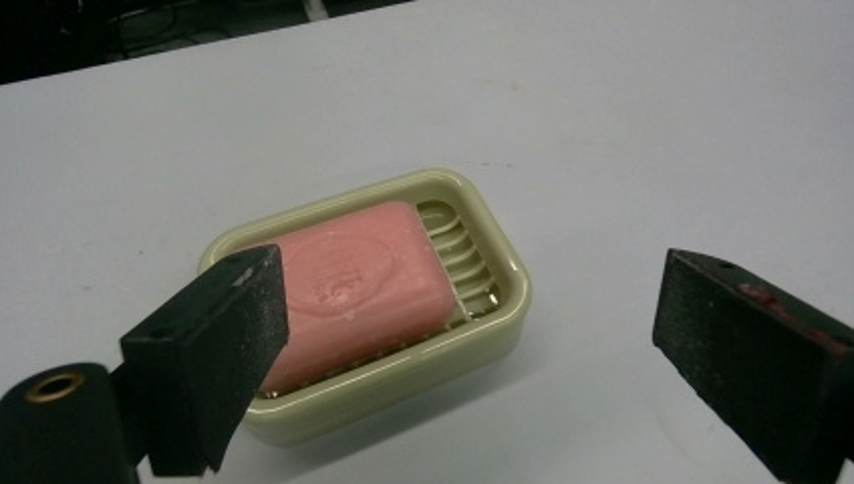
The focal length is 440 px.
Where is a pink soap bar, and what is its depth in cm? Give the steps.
Location: (369, 291)
Endpoints: (314, 226), (364, 358)
Span in pixels = √((364 - 314)² + (358 - 226)²) = 141 px
True span ≈ 5.3 cm
Depth = focal length × true span / span in pixels = 440 × 5.3 / 141 = 16.5 cm
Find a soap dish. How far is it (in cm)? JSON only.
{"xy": [293, 418], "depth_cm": 14.8}
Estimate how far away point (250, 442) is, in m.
0.168
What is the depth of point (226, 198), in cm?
23.1
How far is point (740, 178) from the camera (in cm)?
24.6
